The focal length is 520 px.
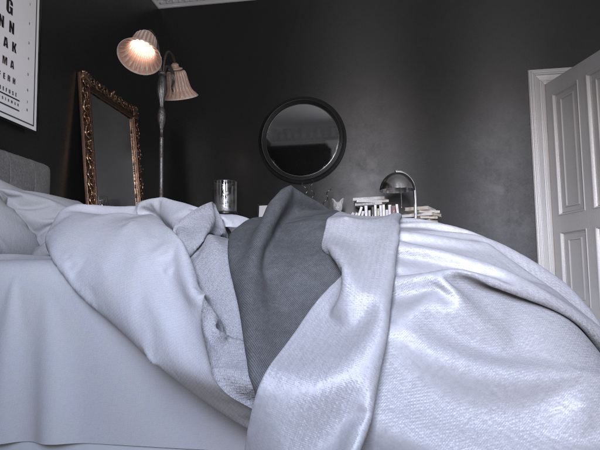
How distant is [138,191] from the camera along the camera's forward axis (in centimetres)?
492

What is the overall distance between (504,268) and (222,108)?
4.68 meters

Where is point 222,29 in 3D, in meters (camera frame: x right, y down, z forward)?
(-0.85, -2.25, 5.67)

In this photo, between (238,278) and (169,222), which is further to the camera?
(169,222)

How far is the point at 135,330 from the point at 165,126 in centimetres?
467

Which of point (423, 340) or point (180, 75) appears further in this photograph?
point (180, 75)

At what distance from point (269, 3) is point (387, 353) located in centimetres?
529

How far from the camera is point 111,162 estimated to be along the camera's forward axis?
4.48 m

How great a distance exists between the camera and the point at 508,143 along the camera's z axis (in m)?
5.14

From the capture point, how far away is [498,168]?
5.14 meters

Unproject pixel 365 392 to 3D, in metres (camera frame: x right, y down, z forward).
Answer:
(0.13, 0.32, 1.06)

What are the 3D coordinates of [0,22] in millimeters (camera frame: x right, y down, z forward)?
(-1859, -1320, 3222)

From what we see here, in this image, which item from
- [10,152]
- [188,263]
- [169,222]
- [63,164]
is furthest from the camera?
[63,164]

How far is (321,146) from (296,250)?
4086mm

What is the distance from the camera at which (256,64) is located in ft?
18.3

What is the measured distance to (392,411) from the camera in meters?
1.09

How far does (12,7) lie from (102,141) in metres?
1.25

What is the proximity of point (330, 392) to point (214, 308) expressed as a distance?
416 millimetres

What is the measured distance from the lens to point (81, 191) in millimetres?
4156

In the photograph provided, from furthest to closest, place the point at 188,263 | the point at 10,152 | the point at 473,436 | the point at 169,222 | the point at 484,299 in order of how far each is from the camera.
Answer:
the point at 10,152 → the point at 169,222 → the point at 188,263 → the point at 484,299 → the point at 473,436

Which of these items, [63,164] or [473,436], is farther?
[63,164]

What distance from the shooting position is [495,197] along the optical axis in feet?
16.8

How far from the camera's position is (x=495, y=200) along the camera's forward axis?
5119 millimetres
